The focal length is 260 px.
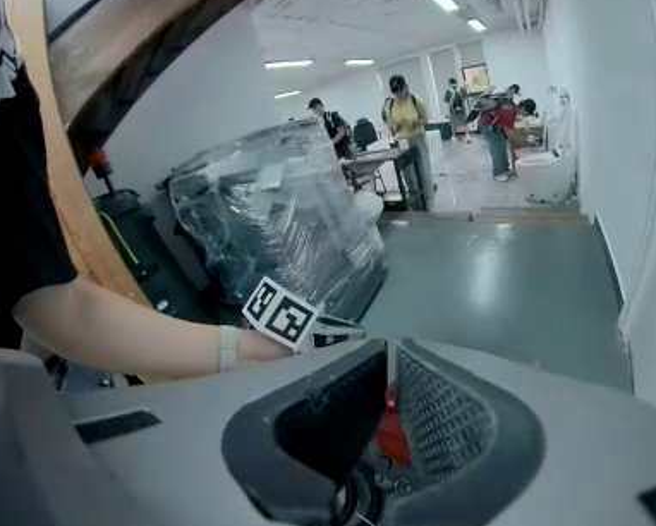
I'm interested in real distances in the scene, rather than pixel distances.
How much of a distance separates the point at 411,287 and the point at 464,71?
195.14 inches

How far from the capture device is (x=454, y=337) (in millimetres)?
1160

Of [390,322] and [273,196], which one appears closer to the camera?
[273,196]

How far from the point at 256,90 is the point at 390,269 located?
2106mm

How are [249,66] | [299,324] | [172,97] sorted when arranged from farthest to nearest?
1. [249,66]
2. [172,97]
3. [299,324]

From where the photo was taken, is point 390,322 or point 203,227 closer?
point 203,227

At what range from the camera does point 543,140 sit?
92.98 inches

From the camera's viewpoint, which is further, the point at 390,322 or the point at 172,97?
the point at 172,97

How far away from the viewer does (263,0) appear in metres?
1.755

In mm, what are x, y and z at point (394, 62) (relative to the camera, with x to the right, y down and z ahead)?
(1192, -4074, 4200)

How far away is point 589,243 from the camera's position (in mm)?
1137

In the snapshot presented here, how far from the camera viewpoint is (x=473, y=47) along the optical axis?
347.1cm

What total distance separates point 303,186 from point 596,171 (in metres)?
1.971

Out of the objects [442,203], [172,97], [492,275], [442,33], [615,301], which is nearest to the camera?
[615,301]

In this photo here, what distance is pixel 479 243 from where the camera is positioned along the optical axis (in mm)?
1650

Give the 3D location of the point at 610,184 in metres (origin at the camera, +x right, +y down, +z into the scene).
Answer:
(1.550, -0.367, 0.865)

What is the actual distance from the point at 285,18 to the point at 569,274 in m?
4.261

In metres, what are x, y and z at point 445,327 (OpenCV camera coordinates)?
(0.576, 0.344, 1.229)

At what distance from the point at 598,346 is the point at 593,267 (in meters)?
0.576

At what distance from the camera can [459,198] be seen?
113.86 inches

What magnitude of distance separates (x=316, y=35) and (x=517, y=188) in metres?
4.027

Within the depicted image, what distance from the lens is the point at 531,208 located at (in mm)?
1991

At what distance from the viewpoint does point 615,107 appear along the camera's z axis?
62.3 centimetres
